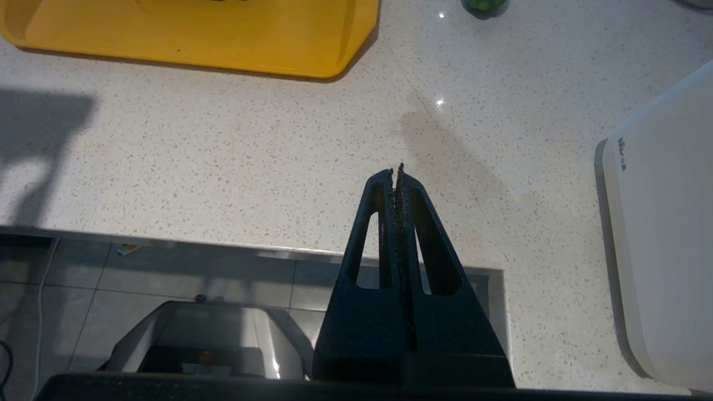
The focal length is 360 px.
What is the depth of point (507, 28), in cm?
42.2
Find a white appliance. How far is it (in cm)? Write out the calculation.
Pixel: (657, 162)
Opposite edges: (657, 98), (657, 379)
Apparent size = 379 - 98 = 281 px
Real size ≈ 22.4 cm
Distance from the camera = focal length · real size / apparent size = 360 · 22.4 / 281 = 28.7 cm
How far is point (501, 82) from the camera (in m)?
0.396
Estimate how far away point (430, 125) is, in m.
0.373
